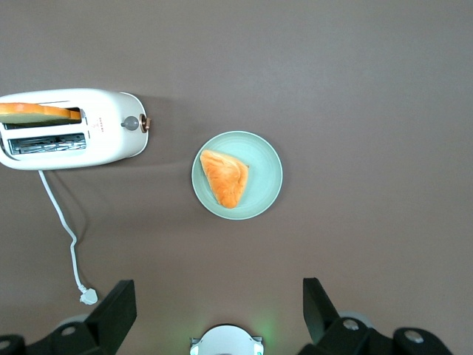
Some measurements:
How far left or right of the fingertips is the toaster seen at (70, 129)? left: 27.2 centimeters
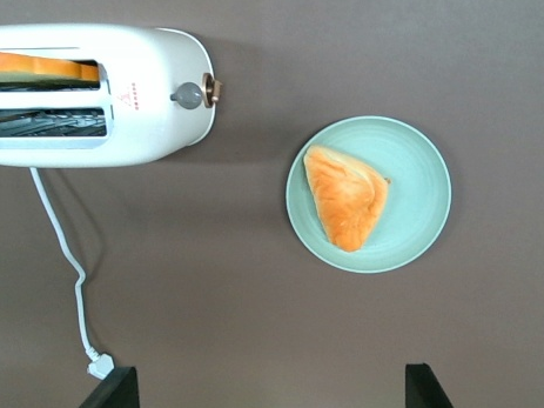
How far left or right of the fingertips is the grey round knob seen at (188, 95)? left: 9.6 centimeters
